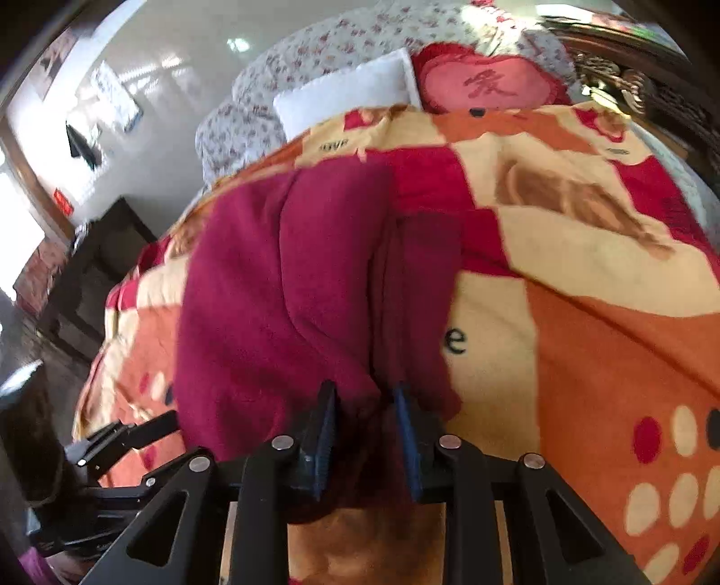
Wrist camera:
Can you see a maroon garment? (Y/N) Y.
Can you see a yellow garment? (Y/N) N.
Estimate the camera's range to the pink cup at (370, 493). Not in the image.
